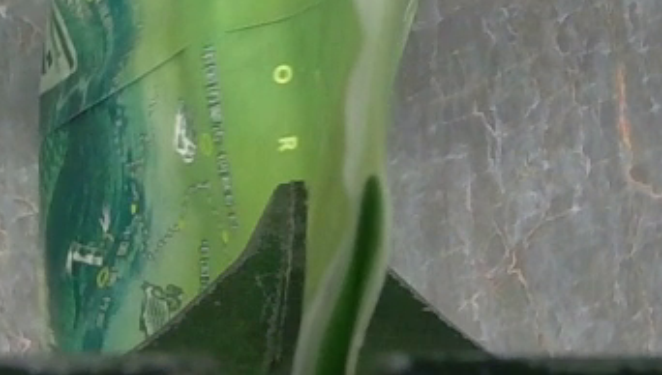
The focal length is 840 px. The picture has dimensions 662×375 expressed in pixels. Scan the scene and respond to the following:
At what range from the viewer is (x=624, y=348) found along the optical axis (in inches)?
22.45

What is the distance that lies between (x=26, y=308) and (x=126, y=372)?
0.396m

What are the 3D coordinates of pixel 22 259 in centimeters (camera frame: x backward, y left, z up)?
(-39.3, 14.5, -3.3)

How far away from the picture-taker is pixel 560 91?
47.7 centimetres

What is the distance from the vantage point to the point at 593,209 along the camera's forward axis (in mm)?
517

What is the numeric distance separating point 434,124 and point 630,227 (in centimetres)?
16.7

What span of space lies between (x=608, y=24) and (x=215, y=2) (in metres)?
0.352

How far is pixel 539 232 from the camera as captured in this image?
0.507m

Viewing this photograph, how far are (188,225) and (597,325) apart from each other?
0.428 meters

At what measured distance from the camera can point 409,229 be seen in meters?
0.470

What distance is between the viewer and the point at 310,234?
0.121 metres

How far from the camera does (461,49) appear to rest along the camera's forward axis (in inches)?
17.42

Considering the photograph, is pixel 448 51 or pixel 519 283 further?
pixel 519 283

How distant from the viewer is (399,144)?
1.474 ft

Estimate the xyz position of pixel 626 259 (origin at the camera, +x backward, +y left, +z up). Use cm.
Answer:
(-54.2, -18.9, -4.5)

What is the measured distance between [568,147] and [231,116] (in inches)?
13.98

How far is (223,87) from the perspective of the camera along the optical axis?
178mm

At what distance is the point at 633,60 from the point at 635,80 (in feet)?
0.042

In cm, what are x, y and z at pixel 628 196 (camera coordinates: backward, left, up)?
(-52.4, -18.5, -0.4)
